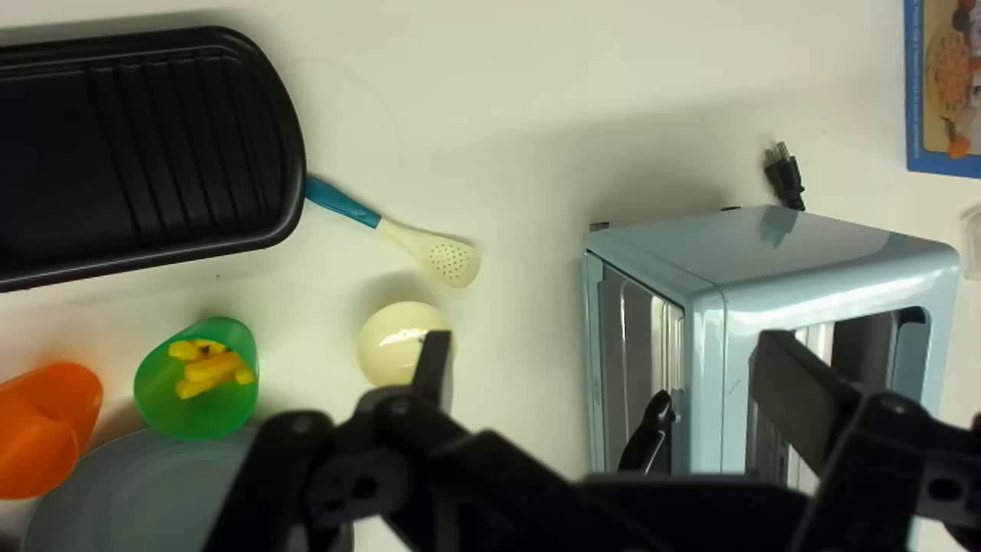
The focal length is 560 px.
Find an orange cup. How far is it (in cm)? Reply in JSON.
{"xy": [49, 397], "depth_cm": 38.0}
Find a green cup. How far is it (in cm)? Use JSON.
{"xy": [199, 418], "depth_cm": 39.9}
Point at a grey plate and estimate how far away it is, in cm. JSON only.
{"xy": [138, 501], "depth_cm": 47.6}
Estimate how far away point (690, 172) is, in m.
0.499
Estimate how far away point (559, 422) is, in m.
0.551
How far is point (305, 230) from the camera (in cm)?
43.8
